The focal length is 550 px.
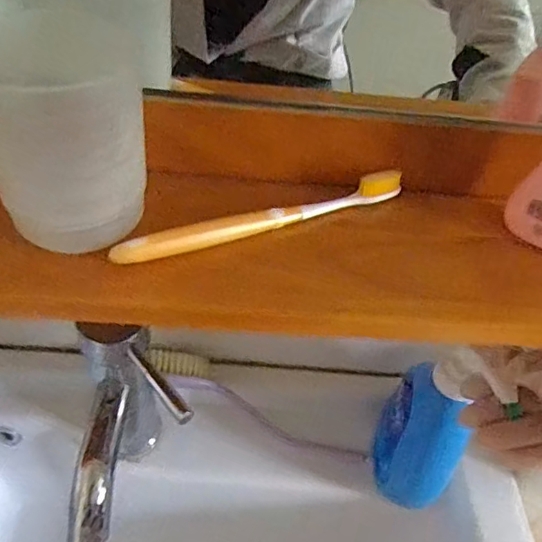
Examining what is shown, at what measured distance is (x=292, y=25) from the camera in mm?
732

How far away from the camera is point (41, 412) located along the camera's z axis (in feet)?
1.909

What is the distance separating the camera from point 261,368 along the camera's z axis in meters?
0.547

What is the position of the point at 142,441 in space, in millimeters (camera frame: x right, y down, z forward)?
(-120, 158, 509)

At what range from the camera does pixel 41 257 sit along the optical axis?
0.952ft

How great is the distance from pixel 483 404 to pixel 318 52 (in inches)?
23.50

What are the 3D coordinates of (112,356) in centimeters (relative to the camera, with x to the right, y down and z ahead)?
(-12.0, 6.5, 41.6)

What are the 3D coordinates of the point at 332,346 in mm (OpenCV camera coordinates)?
(61, 76, 549)

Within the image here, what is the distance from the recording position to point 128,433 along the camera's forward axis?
499 millimetres

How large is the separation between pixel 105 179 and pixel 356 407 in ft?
1.231

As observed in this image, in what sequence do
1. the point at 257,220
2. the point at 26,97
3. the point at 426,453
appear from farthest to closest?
1. the point at 426,453
2. the point at 257,220
3. the point at 26,97

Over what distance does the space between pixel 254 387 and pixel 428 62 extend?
1.790 feet

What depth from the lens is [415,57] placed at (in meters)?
0.808

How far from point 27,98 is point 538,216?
0.281m

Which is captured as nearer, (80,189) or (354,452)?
(80,189)

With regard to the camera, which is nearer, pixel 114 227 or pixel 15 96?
pixel 15 96

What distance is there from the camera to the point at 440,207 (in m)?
0.353

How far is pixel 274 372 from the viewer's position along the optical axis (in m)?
0.550

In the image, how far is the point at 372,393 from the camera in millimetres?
547

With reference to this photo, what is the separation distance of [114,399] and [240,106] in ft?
0.782

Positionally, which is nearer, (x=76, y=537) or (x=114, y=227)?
(x=114, y=227)

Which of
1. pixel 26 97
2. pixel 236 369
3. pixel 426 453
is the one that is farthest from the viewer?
pixel 236 369

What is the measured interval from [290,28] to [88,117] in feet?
1.865
